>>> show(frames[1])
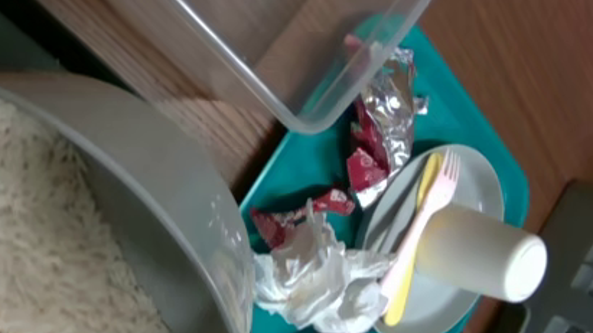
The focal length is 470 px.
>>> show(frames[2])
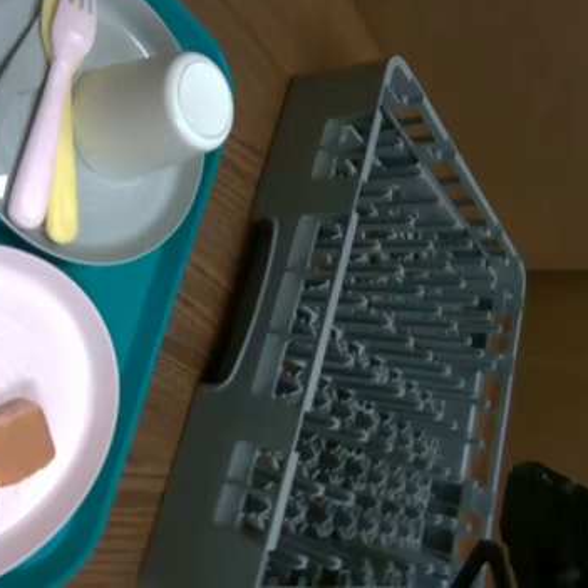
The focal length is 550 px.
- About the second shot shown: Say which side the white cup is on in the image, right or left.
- left
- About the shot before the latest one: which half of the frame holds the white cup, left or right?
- right
